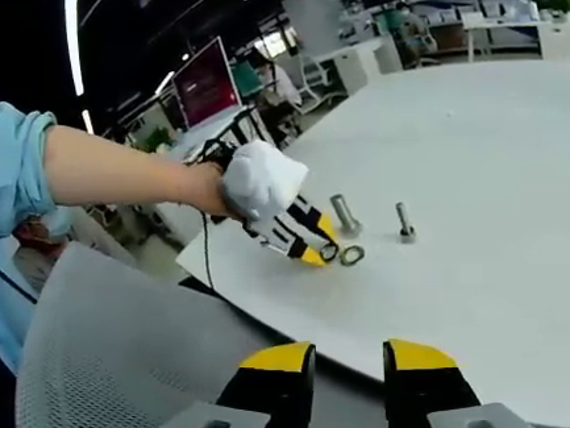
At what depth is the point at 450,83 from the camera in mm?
719

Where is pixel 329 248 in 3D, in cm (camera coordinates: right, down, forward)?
(6.6, 5.1, 40.8)

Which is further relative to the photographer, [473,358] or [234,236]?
[234,236]

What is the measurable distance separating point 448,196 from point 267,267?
30.4 cm

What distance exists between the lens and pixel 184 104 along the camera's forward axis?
3.209 feet

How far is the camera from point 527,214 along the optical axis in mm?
255

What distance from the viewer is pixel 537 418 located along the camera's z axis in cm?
10.3

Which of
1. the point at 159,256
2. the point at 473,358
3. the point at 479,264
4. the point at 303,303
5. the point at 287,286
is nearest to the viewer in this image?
the point at 473,358

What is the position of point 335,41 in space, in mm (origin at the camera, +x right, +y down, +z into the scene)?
(864, -3547, 4856)

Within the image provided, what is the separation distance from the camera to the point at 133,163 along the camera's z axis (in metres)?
0.282

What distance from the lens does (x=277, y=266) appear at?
43.9cm

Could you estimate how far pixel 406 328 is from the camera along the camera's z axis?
0.819 feet

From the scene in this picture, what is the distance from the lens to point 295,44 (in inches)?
202.55

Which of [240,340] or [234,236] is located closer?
[240,340]

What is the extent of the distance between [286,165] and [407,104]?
2.097 ft

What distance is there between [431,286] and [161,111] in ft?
17.904

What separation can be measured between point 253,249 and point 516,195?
0.449 m

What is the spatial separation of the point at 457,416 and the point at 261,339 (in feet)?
1.131

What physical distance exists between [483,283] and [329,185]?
14.54 inches

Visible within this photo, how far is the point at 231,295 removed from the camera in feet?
1.447

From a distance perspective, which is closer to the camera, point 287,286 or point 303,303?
point 303,303

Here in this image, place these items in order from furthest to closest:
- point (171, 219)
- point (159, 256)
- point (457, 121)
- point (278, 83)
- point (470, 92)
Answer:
point (159, 256), point (278, 83), point (171, 219), point (470, 92), point (457, 121)

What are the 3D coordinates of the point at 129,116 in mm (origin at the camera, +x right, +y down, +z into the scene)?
(-3395, -2020, 5002)
